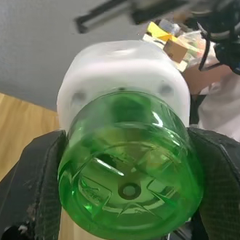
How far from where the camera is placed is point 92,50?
0.114m

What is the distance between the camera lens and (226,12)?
293mm

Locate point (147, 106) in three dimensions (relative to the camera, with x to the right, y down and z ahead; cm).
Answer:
(0.8, -0.4, 9.0)

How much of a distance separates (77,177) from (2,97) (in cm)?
49.8

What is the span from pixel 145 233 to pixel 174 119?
36 millimetres

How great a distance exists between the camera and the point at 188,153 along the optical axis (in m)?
0.078

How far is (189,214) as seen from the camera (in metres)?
0.084

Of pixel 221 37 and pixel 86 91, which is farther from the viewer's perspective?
pixel 221 37

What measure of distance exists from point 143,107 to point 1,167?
0.325 metres

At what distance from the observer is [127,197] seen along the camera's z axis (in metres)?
0.083

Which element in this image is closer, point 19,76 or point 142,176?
point 142,176

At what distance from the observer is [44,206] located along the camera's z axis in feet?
0.212

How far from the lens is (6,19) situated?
623 mm

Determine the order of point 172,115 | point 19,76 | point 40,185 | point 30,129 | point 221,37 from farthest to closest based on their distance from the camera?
point 19,76, point 30,129, point 221,37, point 172,115, point 40,185

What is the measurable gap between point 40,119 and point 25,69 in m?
0.217

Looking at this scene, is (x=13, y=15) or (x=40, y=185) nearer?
(x=40, y=185)

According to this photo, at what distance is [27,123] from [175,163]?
44.1 centimetres

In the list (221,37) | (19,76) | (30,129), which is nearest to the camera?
(221,37)

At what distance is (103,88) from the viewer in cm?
10.2

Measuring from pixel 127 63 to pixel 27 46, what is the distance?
613 millimetres

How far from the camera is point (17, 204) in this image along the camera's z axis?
0.060 meters

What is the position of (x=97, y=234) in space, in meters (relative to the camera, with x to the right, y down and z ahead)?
(-0.007, 0.035, 0.088)

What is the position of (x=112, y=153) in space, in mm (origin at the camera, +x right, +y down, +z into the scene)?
(-2, 9, 76)
